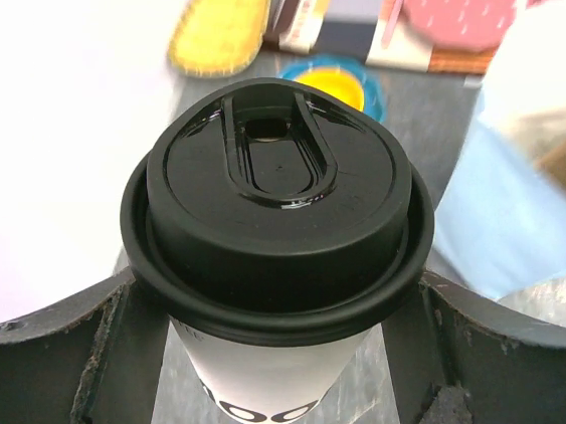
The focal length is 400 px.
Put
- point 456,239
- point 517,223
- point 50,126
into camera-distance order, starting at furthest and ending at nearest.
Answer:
point 50,126, point 456,239, point 517,223

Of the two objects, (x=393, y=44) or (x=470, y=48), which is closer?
(x=470, y=48)

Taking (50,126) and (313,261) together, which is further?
(50,126)

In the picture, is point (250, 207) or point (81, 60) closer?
point (250, 207)

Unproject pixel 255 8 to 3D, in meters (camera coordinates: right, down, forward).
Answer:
(-0.047, -0.355, 0.675)

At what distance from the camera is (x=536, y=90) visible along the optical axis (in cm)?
40.2

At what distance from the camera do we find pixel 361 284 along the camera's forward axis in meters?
0.091

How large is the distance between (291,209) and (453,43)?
601 millimetres

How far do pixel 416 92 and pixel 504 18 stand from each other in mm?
171

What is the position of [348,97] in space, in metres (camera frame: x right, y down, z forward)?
(0.090, -0.157, 0.540)

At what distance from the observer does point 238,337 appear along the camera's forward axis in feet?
0.280

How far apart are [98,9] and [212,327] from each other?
1.904 feet

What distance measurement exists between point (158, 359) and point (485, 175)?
0.915 ft

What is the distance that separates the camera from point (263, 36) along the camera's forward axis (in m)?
0.644

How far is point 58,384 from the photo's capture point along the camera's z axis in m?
0.068

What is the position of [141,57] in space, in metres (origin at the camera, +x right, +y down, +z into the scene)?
(-0.225, -0.245, 0.616)

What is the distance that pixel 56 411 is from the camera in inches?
2.67

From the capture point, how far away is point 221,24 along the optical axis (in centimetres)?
69.5

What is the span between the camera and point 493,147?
28.0 cm

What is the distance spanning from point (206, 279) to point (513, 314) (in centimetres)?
6.6

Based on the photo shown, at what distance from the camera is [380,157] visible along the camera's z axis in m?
0.107

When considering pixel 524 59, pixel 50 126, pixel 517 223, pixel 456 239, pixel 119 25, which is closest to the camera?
pixel 517 223

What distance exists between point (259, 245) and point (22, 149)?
495 millimetres
